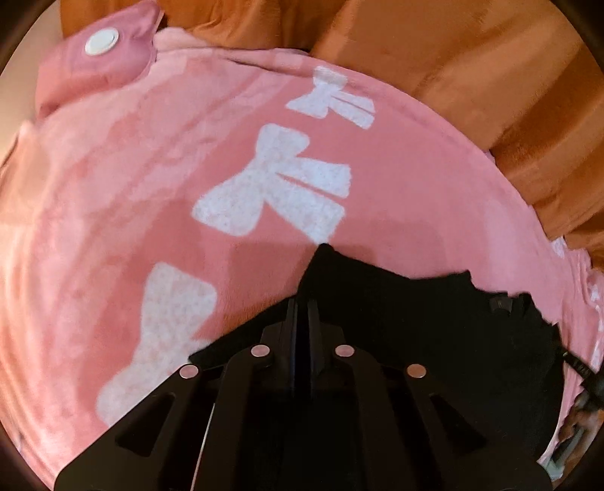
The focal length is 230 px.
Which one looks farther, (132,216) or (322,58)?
(322,58)

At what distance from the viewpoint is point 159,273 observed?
0.378 ft

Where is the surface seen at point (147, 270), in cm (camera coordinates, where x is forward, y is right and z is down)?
(11.3, -9.3, 1.2)

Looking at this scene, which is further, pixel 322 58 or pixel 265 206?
pixel 322 58

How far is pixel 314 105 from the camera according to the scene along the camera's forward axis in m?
0.210

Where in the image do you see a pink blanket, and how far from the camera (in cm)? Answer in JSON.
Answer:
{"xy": [113, 189], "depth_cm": 12.1}

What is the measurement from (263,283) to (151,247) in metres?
0.074

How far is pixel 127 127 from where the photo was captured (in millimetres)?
147

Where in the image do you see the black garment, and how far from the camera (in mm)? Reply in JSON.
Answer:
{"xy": [415, 321], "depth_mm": 138}

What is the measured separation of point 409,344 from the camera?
132mm

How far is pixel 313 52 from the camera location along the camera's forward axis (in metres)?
0.230

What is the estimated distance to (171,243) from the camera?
12.4 cm

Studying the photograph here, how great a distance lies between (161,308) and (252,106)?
193mm

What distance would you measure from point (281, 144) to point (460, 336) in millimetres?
212

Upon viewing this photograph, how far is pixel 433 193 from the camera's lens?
0.650 ft

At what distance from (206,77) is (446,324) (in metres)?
0.338

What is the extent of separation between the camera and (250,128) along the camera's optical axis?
176mm

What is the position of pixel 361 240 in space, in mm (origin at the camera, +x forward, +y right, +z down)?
(158, 39, -7)

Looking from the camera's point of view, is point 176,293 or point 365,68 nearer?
point 176,293
